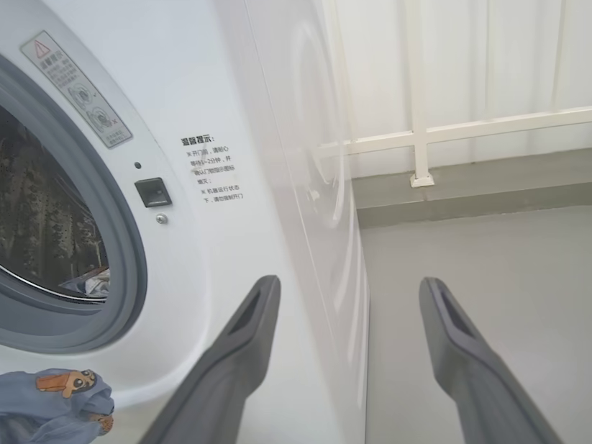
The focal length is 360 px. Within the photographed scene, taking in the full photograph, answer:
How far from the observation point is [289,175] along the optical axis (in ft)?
0.960

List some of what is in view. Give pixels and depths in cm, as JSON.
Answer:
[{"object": "white railing", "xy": [527, 117], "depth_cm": 101.5}]

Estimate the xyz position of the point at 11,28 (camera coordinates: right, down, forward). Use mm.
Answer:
(-182, -124, 253)

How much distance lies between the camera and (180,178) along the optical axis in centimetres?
25.7

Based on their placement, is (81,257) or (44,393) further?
(81,257)

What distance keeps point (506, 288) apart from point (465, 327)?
2.604 feet

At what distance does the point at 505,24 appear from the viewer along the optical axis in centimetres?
95.7

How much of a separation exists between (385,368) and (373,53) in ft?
2.889

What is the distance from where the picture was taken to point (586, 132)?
106.9 centimetres

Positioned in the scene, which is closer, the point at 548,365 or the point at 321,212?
the point at 321,212

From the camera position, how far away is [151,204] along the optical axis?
0.293 meters

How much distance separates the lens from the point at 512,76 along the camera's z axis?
1006mm

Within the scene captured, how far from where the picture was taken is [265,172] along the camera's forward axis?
0.813 feet

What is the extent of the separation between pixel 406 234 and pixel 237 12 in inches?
35.99

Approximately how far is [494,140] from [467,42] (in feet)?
1.087

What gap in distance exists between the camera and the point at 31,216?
2.162ft

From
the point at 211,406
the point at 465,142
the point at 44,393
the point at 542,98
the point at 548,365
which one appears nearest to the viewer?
the point at 211,406

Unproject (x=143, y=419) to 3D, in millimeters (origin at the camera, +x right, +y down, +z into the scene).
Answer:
(-181, 234, 416)
